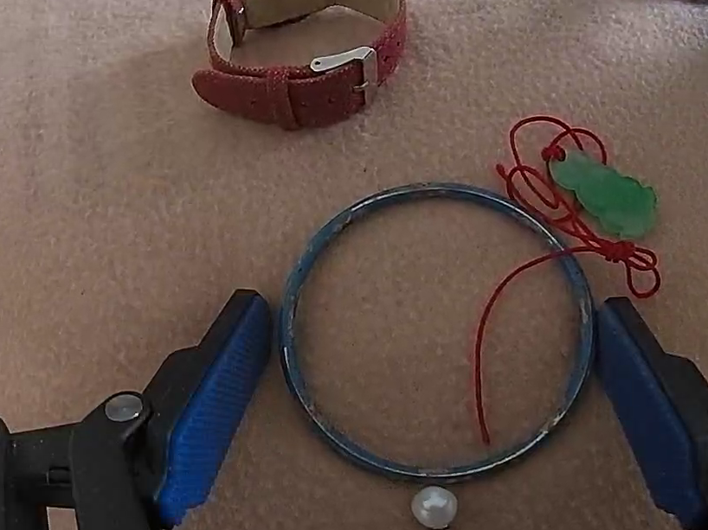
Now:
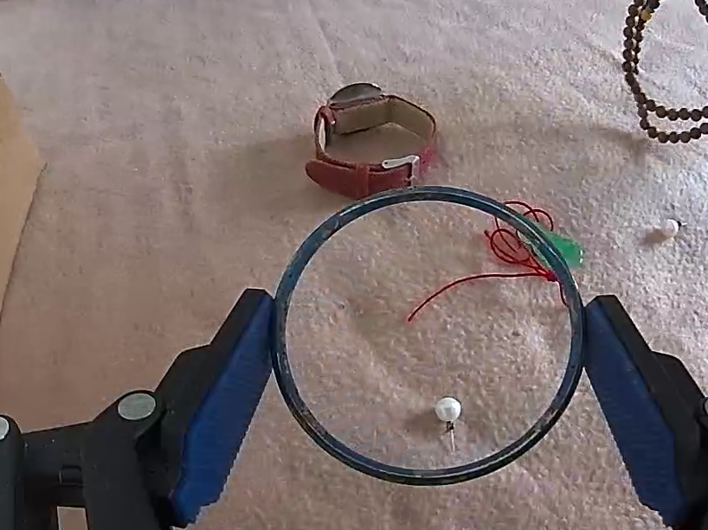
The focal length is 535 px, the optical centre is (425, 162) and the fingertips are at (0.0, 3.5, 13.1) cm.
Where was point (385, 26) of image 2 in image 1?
out of view
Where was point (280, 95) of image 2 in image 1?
out of view
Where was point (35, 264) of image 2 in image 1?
out of view
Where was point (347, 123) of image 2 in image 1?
[264, 10]
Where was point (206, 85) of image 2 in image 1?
out of view
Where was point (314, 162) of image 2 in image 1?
[207, 71]
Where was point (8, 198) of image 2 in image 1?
out of view
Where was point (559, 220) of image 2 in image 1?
[613, 143]
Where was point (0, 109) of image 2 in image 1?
out of view
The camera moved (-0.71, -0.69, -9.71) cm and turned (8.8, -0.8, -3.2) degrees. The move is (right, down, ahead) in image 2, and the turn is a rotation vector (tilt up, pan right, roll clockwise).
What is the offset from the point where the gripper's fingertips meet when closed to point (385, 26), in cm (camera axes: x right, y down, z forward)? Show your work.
Match in image 1: out of view, so can't triangulate
Estimated depth ≈ 33.8 cm
Right of the camera ≈ -2.6 cm
Down from the camera ≈ -8.8 cm
Offset = (right, down, depth) − fingertips = (-2.6, -8.8, 33.8) − (0.0, 3.5, 13.1) = (-2.6, -12.3, 20.7) cm
Would closing now pinch that exact spot? no
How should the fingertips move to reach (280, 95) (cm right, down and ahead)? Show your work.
Match in image 1: out of view, so can't triangulate
Estimated depth ≈ 28.5 cm
Right of the camera ≈ -8.0 cm
Down from the camera ≈ -3.7 cm
Offset = (right, down, depth) − fingertips = (-8.0, -3.7, 28.5) − (0.0, 3.5, 13.1) = (-8.0, -7.2, 15.4) cm
Would closing now pinch that exact spot? no
